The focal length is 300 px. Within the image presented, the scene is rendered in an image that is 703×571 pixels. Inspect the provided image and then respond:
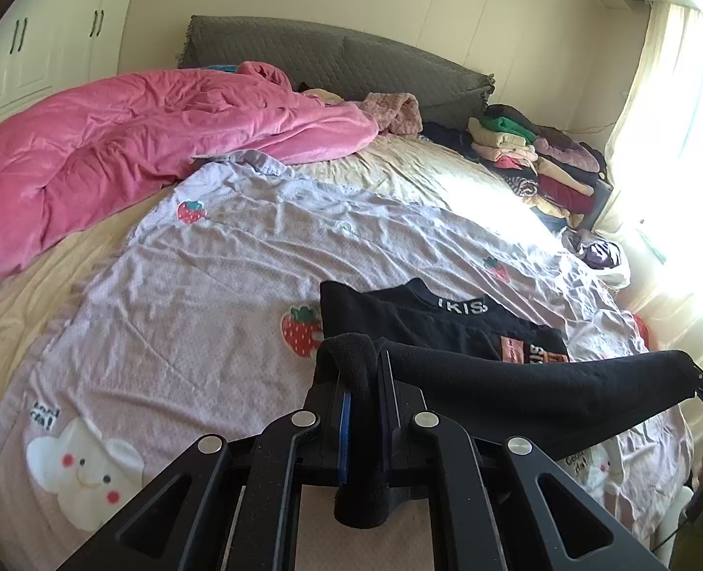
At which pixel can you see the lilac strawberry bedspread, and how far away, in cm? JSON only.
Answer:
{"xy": [193, 281], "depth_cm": 33.6}

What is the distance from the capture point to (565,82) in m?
1.68

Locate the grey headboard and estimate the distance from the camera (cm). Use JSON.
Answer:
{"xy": [339, 61], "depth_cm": 154.7}

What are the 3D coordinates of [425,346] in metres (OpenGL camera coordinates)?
(0.082, -0.067, -0.321)

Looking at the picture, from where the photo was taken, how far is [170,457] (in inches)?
7.02

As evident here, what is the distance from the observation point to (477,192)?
3.357ft

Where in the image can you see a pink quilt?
(119, 139)

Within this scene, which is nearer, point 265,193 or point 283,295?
point 283,295

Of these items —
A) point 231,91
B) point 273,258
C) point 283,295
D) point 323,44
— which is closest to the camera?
point 283,295

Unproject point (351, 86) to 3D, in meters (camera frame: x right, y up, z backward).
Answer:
(-0.010, 1.286, -1.633)

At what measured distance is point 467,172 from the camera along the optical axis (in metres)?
1.27

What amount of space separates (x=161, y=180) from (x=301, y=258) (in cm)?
40.4

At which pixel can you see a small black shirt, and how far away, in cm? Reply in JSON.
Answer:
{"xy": [427, 322], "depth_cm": 34.7}

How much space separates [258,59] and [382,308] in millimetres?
1975

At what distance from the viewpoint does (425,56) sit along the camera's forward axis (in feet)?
5.27

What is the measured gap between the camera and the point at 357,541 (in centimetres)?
16.8

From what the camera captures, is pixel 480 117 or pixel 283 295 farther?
pixel 480 117

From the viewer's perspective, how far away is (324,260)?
1.405 feet

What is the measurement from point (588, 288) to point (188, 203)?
3.116ft

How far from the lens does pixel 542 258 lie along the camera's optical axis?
688mm

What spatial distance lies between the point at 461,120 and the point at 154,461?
225.3cm
